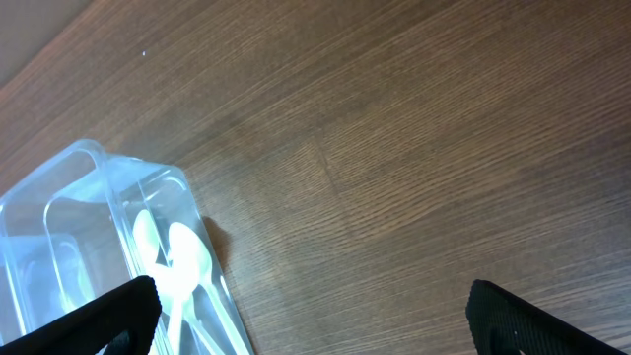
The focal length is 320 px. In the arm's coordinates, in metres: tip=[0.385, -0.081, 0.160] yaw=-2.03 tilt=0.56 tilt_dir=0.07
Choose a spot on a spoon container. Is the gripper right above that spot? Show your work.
Spoon container: at (99, 246)
Spot straight below the gripper: (377, 231)
Gap right in the picture ≈ -0.311 m
Gap up in the picture ≈ -0.031 m
Picture right, in the arm's axes = (cos(yaw), sin(yaw)) = (cos(-2.03), sin(-2.03)) = (-0.443, -0.896)
Picture up, in the arm's axes = (-sin(yaw), cos(yaw)) = (0.896, -0.443)
Move = gap right × picture right + gap up × picture up = -0.311 × (-0.443, -0.896) + (-0.031) × (0.896, -0.443) = (0.110, 0.292) m
New position = tip + move = (0.385, -0.081) + (0.110, 0.292) = (0.495, 0.211) m
Distance to move = √(0.110² + 0.292²) = 0.312 m
Lined up (within 0.02 m)? 0.312 ≥ 0.02, so no
